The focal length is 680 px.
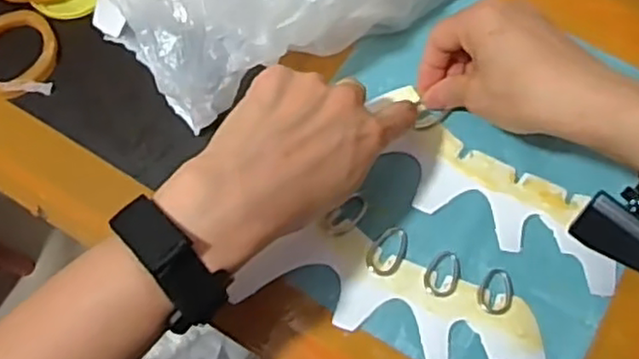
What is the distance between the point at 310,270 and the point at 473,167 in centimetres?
12.4

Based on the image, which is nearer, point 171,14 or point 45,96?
point 171,14

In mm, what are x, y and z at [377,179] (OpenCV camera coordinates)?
(37, 0, 442)

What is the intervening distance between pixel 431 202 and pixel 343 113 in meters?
0.110

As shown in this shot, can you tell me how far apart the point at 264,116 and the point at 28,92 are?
0.219 meters

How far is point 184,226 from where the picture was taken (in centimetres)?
30.1

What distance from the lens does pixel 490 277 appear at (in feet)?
1.371

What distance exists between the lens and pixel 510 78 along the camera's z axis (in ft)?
1.207

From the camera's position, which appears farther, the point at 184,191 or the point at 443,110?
the point at 443,110

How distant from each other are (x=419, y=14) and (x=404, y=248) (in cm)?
16.0

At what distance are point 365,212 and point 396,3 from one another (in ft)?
0.453

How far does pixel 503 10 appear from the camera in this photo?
381mm

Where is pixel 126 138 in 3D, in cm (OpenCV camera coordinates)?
(-12.9, -2.8, 45.2)

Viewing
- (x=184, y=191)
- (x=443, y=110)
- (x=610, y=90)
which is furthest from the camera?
(x=443, y=110)

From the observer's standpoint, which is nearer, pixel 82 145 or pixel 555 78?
pixel 555 78

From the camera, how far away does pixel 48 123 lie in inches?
18.23

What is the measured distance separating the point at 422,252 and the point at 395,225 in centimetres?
2.3

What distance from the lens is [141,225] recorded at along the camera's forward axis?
0.989 ft

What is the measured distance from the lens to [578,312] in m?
0.407

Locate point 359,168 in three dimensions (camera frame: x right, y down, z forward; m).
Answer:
(0.021, -0.006, 0.356)

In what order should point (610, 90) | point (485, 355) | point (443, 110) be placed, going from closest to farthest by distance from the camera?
point (610, 90)
point (485, 355)
point (443, 110)

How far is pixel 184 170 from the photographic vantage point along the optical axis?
12.40 inches

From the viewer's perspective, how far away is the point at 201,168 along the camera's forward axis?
314 millimetres
